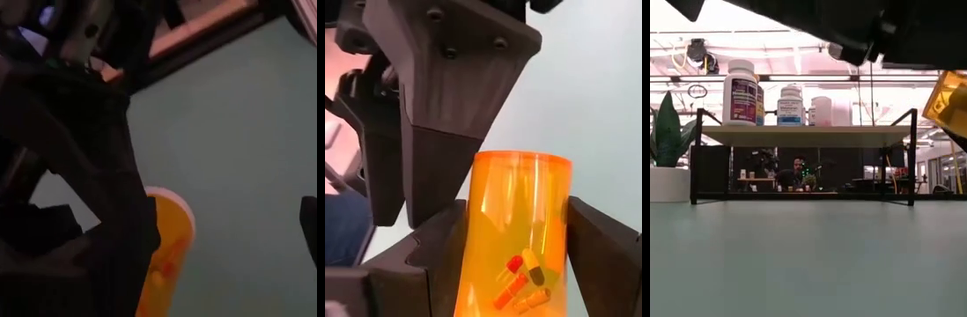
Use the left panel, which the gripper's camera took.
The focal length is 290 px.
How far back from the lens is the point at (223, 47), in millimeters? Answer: 362 millimeters
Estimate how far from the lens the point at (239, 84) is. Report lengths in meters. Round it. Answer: 0.30 meters
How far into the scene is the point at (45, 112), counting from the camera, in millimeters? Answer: 104 millimeters
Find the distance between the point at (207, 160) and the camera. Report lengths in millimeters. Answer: 254 millimeters
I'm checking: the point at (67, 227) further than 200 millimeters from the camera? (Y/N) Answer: N
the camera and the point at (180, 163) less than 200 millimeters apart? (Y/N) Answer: N
